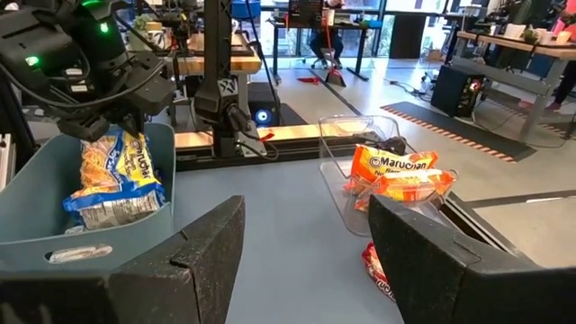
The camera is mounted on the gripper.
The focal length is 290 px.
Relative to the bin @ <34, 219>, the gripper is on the right.
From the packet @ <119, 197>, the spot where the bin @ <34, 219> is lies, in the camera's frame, 5 in left, 1 in down and 0 in forward.
